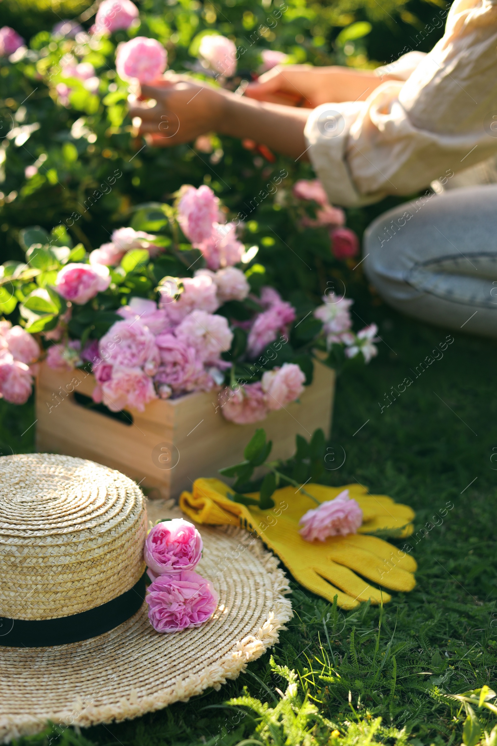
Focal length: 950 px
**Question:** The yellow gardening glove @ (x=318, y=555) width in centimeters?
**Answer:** Probably around 10.6 cm.

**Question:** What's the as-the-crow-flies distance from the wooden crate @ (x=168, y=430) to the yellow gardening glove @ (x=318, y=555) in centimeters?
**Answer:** Somewhere around 20.4 cm.

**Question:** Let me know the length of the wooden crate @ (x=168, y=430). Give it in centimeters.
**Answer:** Roughly 32.8 cm at its longest.

